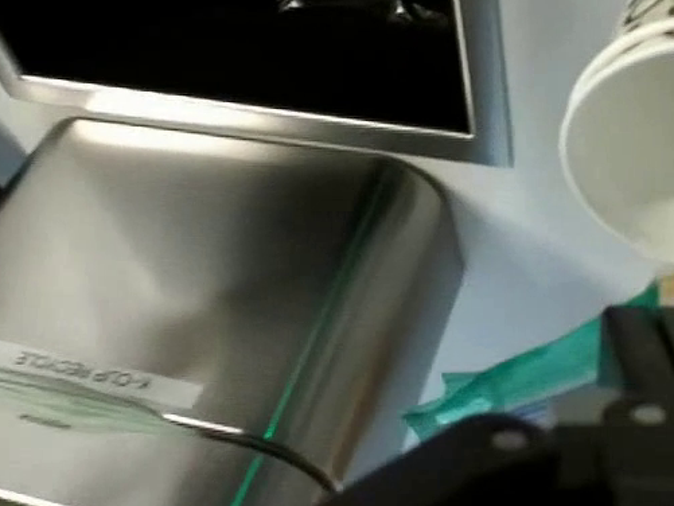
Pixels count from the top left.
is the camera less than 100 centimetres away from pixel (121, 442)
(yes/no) yes
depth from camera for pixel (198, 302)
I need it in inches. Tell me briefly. From the viewpoint of this photo, pixel (198, 302) is 18.2 inches away.
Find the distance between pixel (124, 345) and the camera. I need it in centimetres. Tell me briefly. The depth of pixel (124, 345) is 45.1 centimetres.
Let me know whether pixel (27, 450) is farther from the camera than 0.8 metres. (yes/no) no
